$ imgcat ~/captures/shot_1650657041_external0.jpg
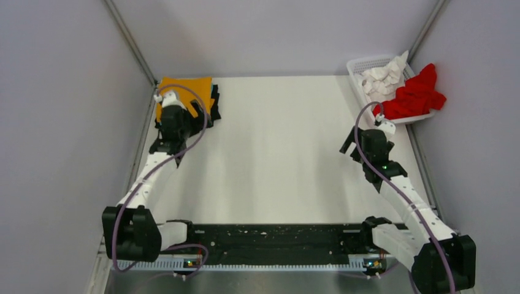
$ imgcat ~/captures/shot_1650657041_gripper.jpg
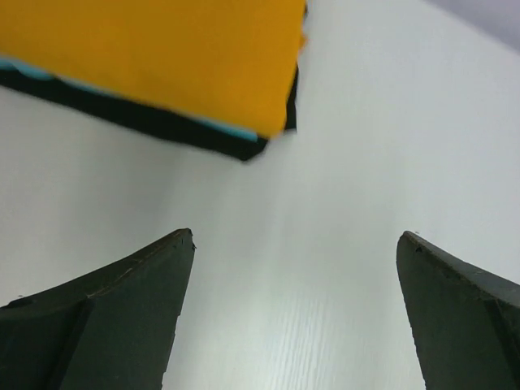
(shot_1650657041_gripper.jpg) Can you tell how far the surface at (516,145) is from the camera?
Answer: Depth: 0.449 metres.
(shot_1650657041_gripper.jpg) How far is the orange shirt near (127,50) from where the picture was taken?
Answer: Its depth is about 0.271 metres.
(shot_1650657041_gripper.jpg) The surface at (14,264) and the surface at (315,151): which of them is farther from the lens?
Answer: It would be the surface at (315,151).
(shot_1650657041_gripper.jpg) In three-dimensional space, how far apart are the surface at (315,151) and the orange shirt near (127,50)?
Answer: Roughly 0.191 metres.
